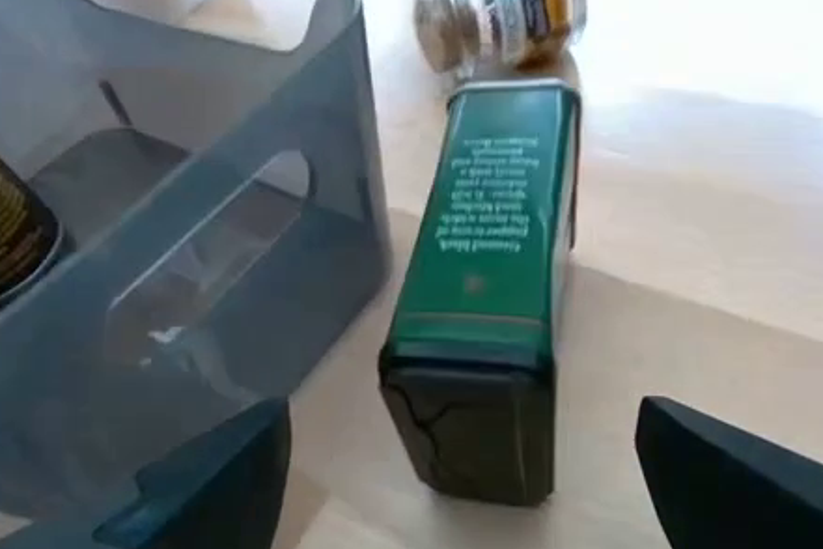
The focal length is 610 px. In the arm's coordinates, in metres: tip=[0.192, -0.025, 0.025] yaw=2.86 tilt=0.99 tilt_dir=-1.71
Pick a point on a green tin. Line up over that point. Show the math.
Green tin: pixel (486, 309)
Spot straight below the gripper: (475, 422)
Error right in the image ≈ 0.005 m
Error up in the image ≈ 0.015 m
Image right, in the arm's axes = (cos(yaw), sin(yaw)) = (cos(2.86), sin(2.86)) = (-0.961, 0.278)
Image up, in the arm's axes = (-sin(yaw), cos(yaw)) = (-0.278, -0.961)
Move = error right × image right + error up × image up = 0.005 × (-0.961, 0.278) + 0.015 × (-0.278, -0.961) = (-0.009, -0.013) m
New position = tip + move = (0.192, -0.025) + (-0.009, -0.013) = (0.183, -0.038) m
Distance to move = √((-0.009)² + (-0.013)²) = 0.016 m
Lined up already (within 0.02 m)? 0.016 < 0.02, so yes
